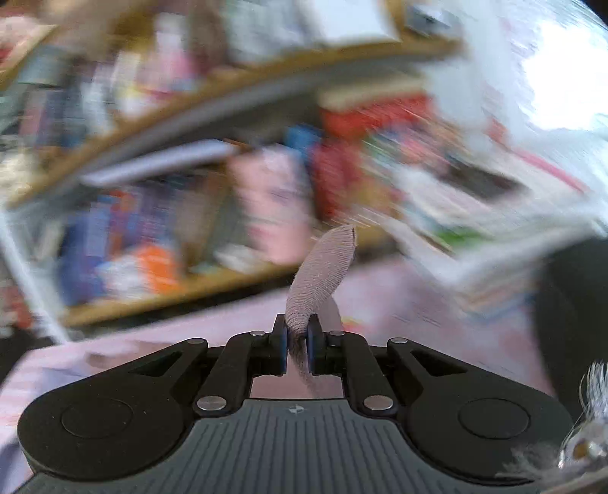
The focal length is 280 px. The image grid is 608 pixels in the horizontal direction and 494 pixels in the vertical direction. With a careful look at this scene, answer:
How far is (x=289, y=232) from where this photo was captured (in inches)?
16.21

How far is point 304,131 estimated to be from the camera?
441 millimetres

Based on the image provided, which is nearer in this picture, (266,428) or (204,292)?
(266,428)

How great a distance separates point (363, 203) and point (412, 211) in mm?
146

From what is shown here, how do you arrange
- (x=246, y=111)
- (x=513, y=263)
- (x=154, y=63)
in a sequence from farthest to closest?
1. (x=246, y=111)
2. (x=154, y=63)
3. (x=513, y=263)

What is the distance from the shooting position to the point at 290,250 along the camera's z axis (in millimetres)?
424

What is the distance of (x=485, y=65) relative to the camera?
309 mm

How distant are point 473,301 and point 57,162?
717 millimetres

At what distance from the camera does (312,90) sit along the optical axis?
444 millimetres

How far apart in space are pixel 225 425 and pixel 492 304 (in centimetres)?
30.5

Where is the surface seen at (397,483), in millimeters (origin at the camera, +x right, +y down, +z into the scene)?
(17, 38, 33)

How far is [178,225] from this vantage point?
18.75 inches

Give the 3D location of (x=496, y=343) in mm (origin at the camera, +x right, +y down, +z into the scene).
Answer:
(201, 90, 219)

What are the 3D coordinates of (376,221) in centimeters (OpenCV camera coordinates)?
(13.3, -5.1, 44.7)

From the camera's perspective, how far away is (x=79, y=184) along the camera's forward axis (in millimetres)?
488

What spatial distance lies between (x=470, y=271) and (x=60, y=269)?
0.761m

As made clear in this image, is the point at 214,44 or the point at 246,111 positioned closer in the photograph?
the point at 214,44

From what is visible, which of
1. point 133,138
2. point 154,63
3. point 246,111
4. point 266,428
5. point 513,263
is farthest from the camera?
point 246,111

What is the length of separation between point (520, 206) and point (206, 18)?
533 mm

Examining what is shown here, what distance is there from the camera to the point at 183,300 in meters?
0.485

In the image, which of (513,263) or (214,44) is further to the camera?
(214,44)

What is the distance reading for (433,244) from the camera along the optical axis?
0.917ft

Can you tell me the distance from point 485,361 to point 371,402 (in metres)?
0.234
